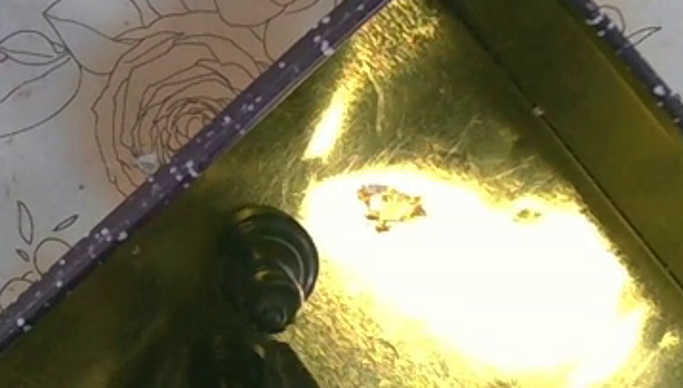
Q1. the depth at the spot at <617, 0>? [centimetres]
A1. Maybe 16.3 cm.

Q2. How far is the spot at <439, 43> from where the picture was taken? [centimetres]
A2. Roughly 15.4 cm.

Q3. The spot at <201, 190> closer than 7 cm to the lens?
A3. no

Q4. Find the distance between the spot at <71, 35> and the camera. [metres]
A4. Depth: 0.150 m.

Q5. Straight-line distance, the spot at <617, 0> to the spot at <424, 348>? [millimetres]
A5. roughly 75 mm

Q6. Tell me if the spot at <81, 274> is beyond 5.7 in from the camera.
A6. no

